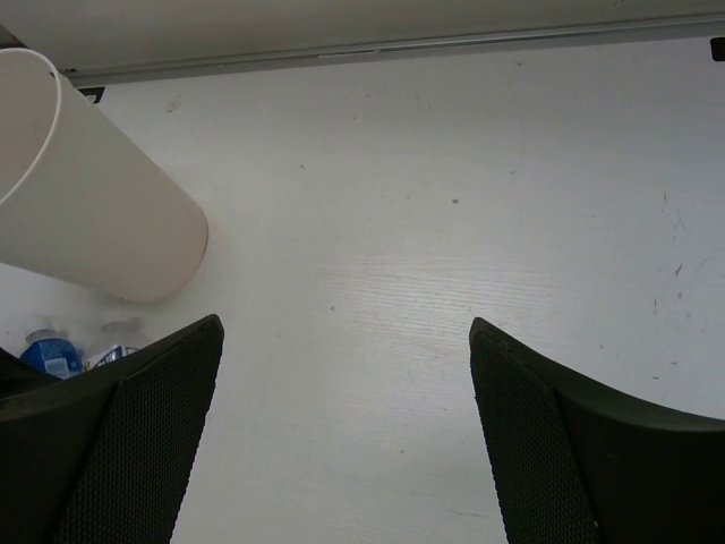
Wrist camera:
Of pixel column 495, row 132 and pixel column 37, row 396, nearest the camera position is pixel column 37, row 396.
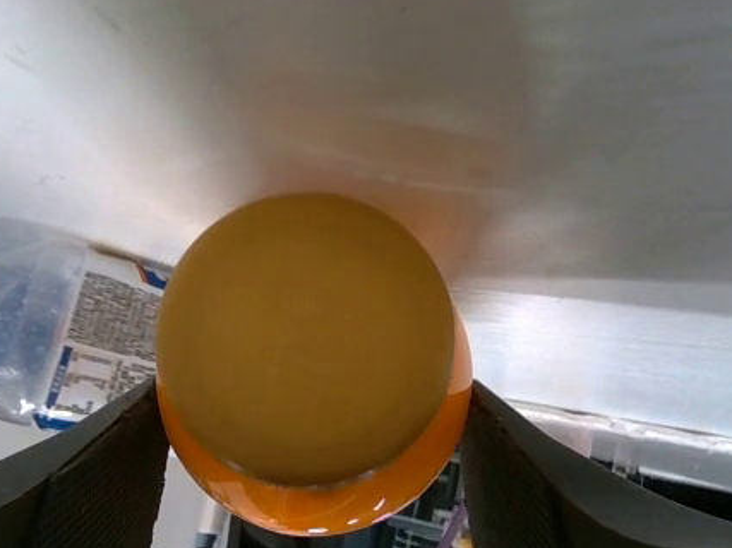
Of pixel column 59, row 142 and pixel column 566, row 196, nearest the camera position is pixel column 566, row 196.
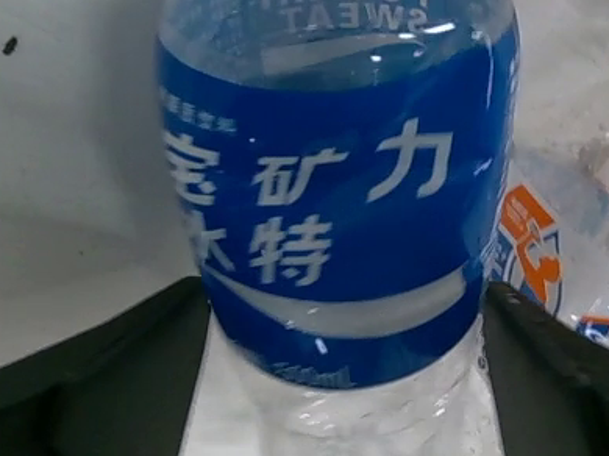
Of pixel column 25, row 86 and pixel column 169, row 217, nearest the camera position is pixel column 25, row 86.
